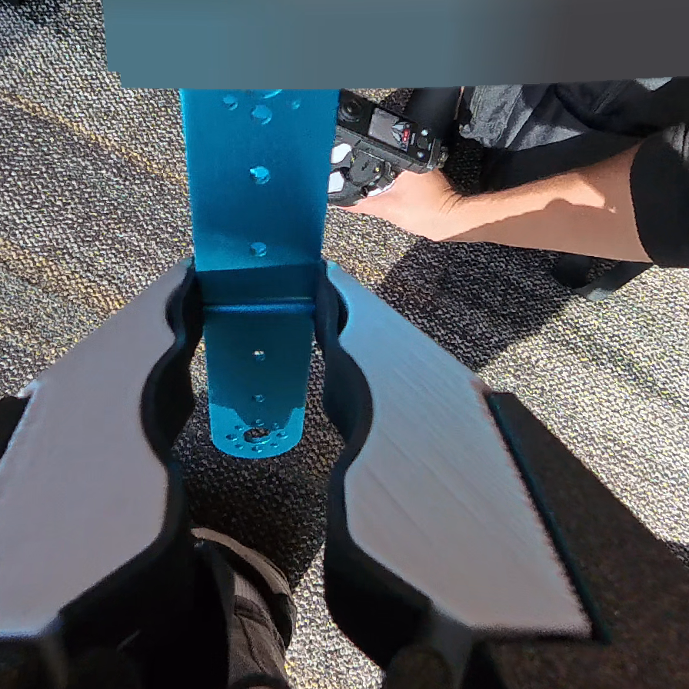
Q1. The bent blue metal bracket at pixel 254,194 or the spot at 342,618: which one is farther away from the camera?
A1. Farther: the bent blue metal bracket at pixel 254,194

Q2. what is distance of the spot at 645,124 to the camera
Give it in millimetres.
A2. The spot at 645,124 sits about 506 mm away.

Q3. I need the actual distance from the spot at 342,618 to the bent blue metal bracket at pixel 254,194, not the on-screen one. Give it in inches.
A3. That's roughly 2.9 in.

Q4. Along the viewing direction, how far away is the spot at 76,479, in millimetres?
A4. I'd estimate 76 mm.

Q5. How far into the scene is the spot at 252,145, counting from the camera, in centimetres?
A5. That's 10.8 cm.

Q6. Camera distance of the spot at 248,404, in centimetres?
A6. 15.2 cm from the camera.

